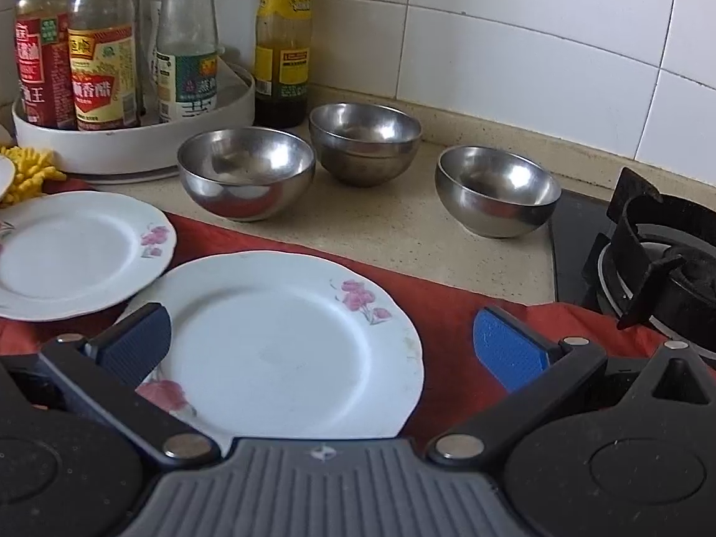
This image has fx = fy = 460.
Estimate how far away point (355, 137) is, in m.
0.478
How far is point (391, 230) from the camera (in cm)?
39.6
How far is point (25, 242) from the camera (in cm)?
30.7
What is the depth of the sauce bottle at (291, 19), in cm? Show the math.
Physical size ≈ 6.5 cm
Edges: (256, 18), (311, 20)
Apparent size = √((311 − 256)² + (20 − 18)²) = 55 px
Distance from the camera = focal length × physical size ÷ apparent size = 460 × 6.5 ÷ 55 = 54.4 cm
